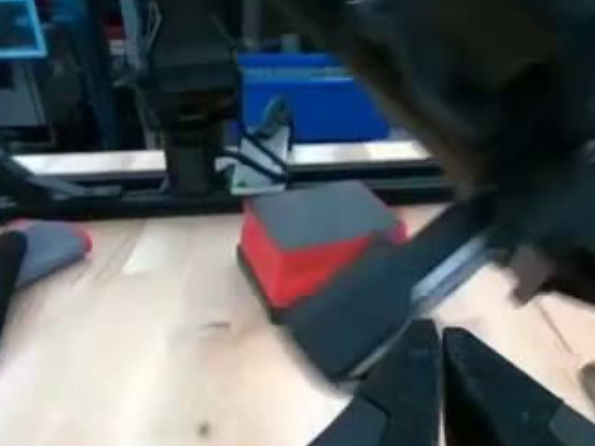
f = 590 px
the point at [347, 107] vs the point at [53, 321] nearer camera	point at [53, 321]
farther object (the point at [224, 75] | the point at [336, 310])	point at [224, 75]
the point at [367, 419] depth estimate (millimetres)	67
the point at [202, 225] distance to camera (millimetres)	542
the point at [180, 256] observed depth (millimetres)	494
